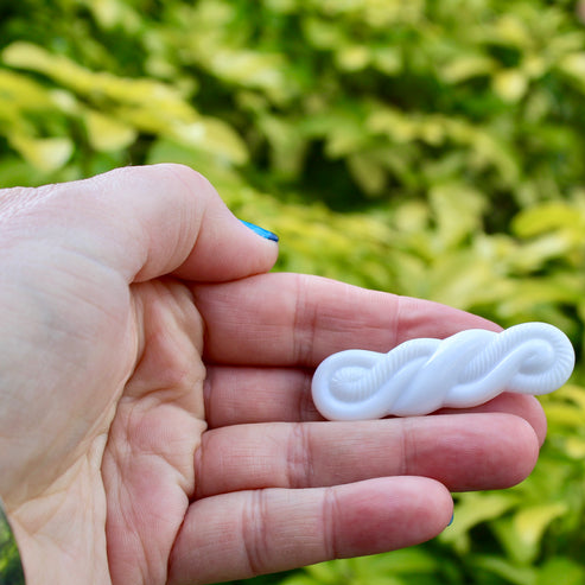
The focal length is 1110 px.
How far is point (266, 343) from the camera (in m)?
0.258
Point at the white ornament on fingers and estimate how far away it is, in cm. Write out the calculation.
Location: (443, 372)
Edges: (312, 393), (573, 353)
Apparent size = sqrt((573 - 312)**2 + (393 - 353)**2) = 264 px
Real size ~ 5.9 cm
Distance from the camera = focal length * real size / apparent size = 1110 * 5.9 / 264 = 24.8 cm
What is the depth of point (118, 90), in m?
0.276
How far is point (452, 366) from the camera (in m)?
0.245
